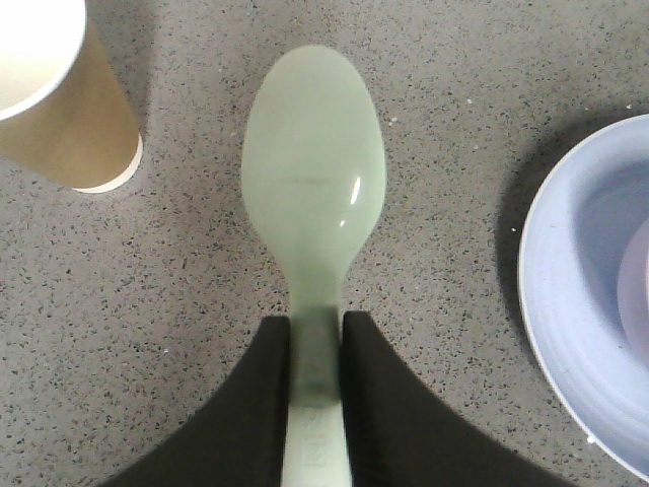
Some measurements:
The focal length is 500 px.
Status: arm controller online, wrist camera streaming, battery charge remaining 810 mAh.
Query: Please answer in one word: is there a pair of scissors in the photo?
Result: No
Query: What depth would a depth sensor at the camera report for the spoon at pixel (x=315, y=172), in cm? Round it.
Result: 12 cm
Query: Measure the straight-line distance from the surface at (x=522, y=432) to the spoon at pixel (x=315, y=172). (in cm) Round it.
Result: 25 cm
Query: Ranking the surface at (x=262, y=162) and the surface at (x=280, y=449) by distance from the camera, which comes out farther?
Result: the surface at (x=262, y=162)
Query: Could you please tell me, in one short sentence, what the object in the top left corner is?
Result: It is a brown and white cup.
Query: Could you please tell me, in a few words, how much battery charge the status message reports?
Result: 810 mAh
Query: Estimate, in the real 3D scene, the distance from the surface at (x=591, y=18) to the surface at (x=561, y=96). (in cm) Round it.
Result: 7 cm
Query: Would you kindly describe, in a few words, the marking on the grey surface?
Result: Small dark speckles and pits.
